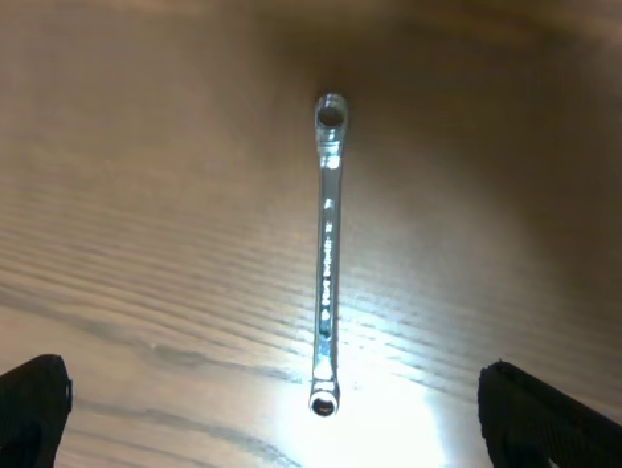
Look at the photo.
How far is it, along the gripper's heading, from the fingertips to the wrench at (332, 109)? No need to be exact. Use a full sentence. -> The along-axis distance from the fingertips to the wrench works out to 15 cm.
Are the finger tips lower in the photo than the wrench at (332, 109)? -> Yes.
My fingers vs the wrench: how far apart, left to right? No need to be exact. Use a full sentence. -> The lateral offset of the wrench from the gripper fingertips is 3 cm right.
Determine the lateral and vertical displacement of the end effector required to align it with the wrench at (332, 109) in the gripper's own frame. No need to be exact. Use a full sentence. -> The alignment correction needed for the wrench at (332, 109) in the gripper's frame is 3 cm right and 3 cm up.
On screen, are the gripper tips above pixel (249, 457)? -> Yes.
